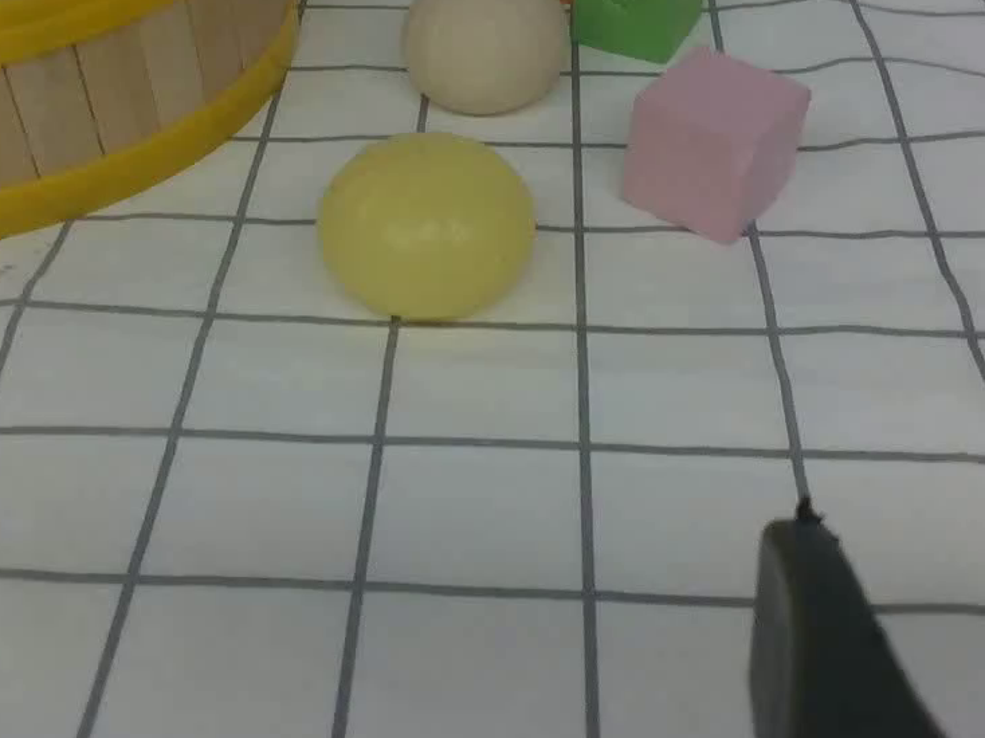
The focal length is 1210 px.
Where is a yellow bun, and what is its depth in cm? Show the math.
Location: (427, 227)
Edges: (316, 227), (534, 227)
Size in pixels = 534 − 316 = 218 px
Actual size ≈ 5.4 cm
Depth = focal length × actual size / size in pixels = 1210 × 5.4 / 218 = 30.0 cm
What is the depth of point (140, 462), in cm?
27.7
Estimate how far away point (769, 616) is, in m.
0.10
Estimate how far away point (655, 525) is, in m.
0.26
